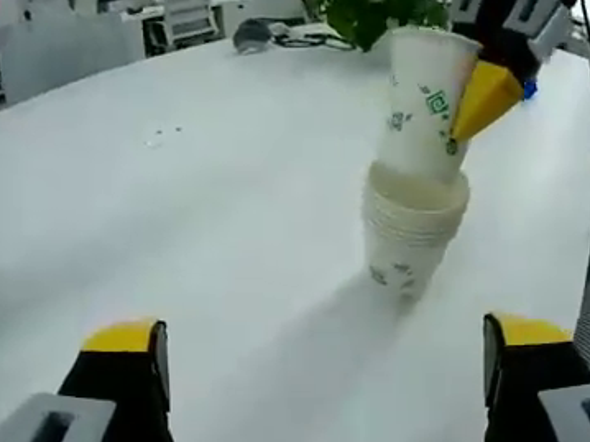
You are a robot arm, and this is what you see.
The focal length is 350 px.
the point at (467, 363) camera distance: 9.2 inches
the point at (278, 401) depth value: 8.9 inches
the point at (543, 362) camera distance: 2.7 inches
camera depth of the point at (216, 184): 16.8 inches
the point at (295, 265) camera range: 12.8 inches
